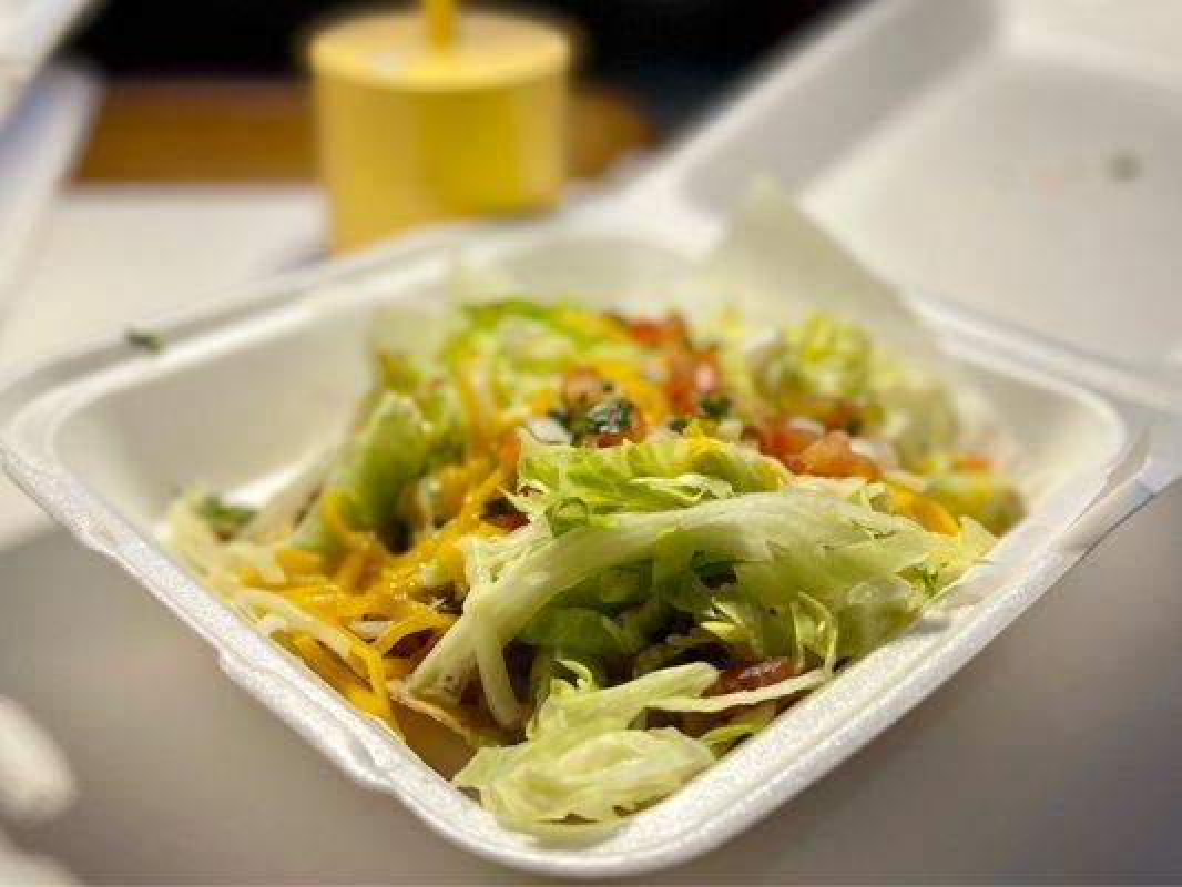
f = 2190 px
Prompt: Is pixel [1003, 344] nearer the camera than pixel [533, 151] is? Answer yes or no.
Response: yes

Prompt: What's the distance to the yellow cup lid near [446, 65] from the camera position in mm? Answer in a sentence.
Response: Measured from the camera, the yellow cup lid near [446, 65] is 729 mm away.

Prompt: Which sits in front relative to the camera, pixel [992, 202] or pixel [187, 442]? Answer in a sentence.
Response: Between pixel [992, 202] and pixel [187, 442], the one closer to the camera is pixel [187, 442].

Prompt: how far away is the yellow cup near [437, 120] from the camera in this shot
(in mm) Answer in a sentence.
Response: The yellow cup near [437, 120] sits 722 mm from the camera.

